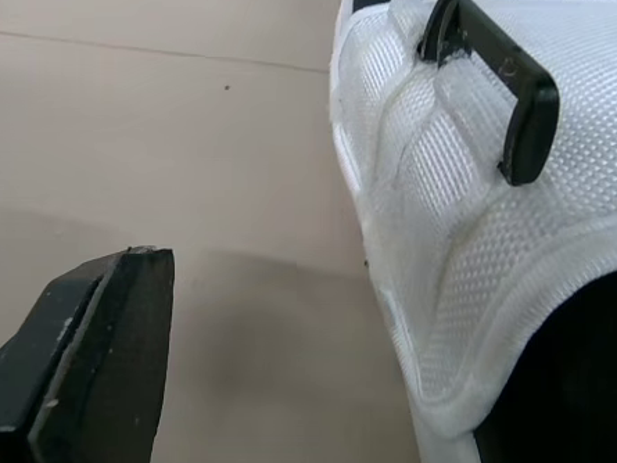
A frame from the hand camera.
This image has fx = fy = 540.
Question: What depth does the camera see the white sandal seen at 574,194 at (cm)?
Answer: ~6.8 cm

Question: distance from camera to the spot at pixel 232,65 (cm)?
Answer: ~15.9 cm

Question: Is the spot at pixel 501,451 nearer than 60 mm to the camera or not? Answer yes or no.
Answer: no

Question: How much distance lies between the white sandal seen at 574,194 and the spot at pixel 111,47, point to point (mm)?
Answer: ~141 mm

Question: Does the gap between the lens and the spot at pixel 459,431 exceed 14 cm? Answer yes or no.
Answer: no

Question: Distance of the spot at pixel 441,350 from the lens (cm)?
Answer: ~8.2 cm

